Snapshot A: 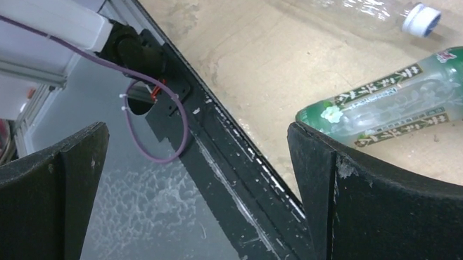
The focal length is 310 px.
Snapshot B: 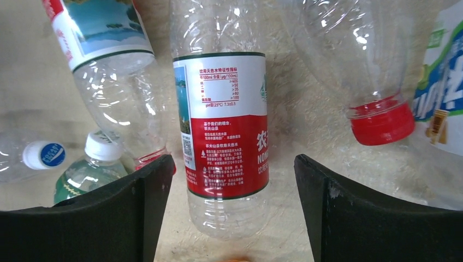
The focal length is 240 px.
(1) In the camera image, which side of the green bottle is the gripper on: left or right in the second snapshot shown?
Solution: right
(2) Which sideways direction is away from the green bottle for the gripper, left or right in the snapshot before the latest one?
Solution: left
